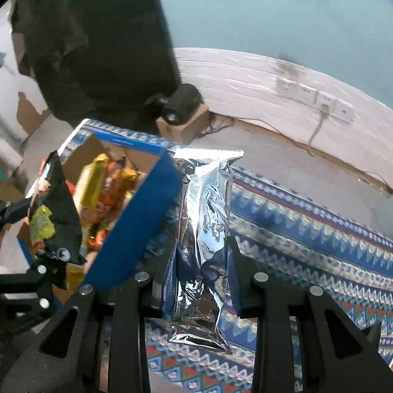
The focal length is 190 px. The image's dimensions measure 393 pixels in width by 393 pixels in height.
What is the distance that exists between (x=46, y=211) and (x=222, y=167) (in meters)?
0.139

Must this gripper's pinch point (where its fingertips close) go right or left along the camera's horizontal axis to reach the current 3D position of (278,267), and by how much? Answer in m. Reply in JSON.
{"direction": "right", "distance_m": 0.132}

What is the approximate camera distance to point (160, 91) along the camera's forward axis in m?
0.790

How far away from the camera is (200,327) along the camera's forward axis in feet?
0.310

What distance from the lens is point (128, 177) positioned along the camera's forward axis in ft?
1.259

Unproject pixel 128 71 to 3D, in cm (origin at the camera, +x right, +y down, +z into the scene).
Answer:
(-27.6, -49.7, 58.8)

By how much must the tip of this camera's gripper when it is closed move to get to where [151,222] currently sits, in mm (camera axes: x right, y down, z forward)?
(-81, 9, 181)

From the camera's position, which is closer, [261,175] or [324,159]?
[261,175]

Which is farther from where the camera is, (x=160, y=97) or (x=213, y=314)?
(x=160, y=97)

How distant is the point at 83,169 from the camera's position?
1.219 feet

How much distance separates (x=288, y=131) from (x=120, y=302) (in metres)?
0.926

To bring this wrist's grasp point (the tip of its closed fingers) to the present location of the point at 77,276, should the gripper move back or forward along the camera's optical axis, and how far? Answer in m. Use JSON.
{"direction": "forward", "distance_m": 0.056}

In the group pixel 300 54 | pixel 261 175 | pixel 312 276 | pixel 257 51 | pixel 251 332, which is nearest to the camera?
pixel 251 332

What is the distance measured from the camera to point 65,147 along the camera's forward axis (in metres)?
0.516

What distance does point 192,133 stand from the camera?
34.98 inches

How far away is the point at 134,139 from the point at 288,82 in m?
0.640

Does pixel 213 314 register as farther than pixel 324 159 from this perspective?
No

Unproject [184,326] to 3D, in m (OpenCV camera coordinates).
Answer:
(-0.008, 0.080, 0.095)

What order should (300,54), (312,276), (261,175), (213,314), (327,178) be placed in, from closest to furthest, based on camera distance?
(213,314) → (312,276) → (261,175) → (300,54) → (327,178)

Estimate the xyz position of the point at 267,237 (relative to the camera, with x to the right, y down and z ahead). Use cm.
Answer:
(12.1, 6.9, 29.8)

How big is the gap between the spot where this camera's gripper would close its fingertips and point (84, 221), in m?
0.188

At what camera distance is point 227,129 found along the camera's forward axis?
925 millimetres

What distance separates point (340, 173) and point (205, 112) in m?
0.750

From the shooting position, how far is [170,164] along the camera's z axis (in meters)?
0.300

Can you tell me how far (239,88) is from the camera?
2.393 feet

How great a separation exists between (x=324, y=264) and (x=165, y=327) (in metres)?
0.292

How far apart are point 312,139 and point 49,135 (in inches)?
85.87
